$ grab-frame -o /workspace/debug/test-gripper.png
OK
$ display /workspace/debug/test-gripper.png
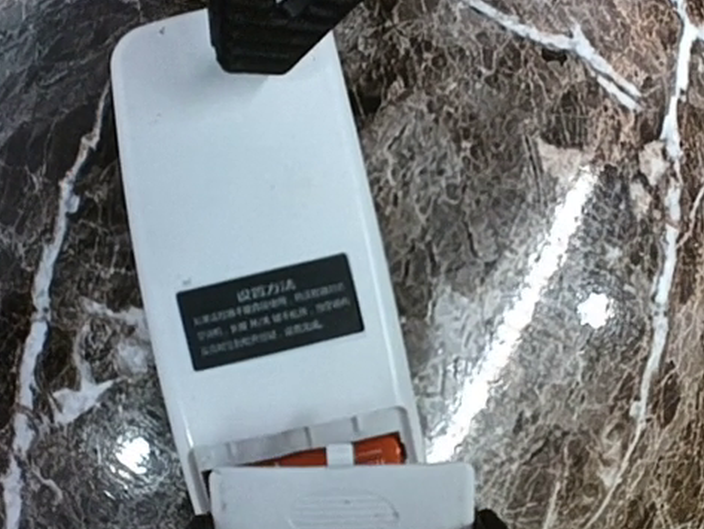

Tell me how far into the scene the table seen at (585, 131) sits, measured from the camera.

Somewhere near 0.134 m.

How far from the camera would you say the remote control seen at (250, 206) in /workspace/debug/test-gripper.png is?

Its depth is about 0.105 m.

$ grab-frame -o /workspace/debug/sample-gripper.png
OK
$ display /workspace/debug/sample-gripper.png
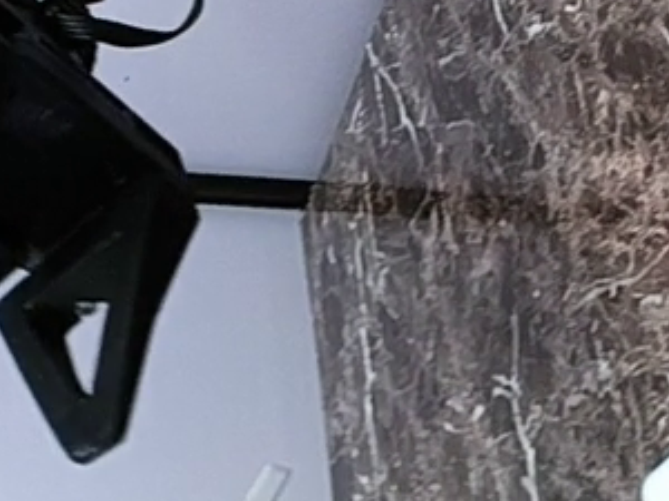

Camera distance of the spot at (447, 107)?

Close to 0.562 m.

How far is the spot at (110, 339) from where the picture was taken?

0.173 m, roughly.

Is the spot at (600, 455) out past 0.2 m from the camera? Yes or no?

Yes

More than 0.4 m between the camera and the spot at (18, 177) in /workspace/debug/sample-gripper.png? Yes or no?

No

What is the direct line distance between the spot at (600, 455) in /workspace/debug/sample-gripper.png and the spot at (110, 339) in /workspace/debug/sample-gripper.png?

About 0.284 m apart.

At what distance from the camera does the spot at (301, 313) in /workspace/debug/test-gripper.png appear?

I'd estimate 0.105 m.

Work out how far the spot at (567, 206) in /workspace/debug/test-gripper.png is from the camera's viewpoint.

Looks like 0.132 m.

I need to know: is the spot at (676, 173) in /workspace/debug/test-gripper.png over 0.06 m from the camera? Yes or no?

Yes

